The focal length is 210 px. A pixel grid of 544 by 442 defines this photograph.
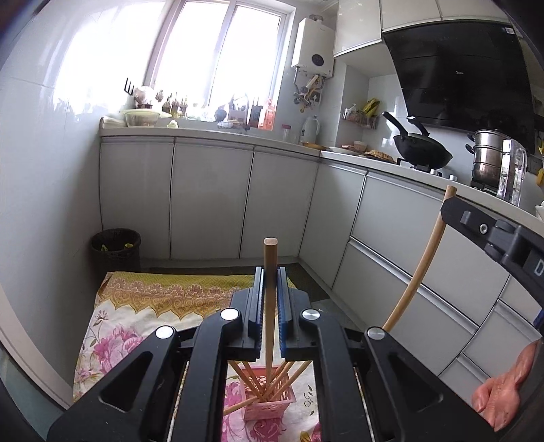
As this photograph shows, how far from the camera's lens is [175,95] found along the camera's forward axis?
1.254 meters

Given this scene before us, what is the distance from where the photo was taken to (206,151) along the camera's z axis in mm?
950

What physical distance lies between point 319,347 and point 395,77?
1818 mm

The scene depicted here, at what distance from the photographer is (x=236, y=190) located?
1084 millimetres

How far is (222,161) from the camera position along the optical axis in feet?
3.285

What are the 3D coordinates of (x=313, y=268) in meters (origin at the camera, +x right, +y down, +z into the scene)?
(0.253, 0.285, 1.252)

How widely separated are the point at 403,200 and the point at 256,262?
0.929 m

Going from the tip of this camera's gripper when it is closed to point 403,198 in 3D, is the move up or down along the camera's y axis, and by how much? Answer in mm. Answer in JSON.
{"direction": "up", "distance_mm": 126}

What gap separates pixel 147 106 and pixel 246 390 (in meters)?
1.673

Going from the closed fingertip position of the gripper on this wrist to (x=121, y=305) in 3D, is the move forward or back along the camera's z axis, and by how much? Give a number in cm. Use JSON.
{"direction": "forward", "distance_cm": 28.1}

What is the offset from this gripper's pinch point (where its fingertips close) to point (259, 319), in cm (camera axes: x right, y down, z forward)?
(-0.5, 0.4, -5.3)

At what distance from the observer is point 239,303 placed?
9.1 cm

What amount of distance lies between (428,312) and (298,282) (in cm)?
81.8

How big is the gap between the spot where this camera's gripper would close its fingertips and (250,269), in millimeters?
1170

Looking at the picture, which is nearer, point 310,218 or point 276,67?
point 310,218

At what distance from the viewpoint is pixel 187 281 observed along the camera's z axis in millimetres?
585

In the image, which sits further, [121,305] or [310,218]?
[310,218]

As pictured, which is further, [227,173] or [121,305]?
[227,173]

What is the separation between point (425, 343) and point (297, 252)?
1001 millimetres

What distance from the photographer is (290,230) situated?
4.299 ft

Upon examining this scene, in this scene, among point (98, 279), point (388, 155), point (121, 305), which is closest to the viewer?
point (121, 305)

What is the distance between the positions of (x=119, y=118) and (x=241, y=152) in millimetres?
804

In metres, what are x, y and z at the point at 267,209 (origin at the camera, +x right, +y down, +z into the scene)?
(-0.027, -0.071, 1.196)

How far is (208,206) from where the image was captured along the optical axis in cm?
105.6

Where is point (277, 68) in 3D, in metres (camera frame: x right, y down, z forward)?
(0.048, -1.329, 1.452)

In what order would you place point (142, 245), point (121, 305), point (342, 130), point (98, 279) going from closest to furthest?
point (121, 305)
point (98, 279)
point (142, 245)
point (342, 130)

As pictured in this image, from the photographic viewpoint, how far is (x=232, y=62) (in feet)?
4.430
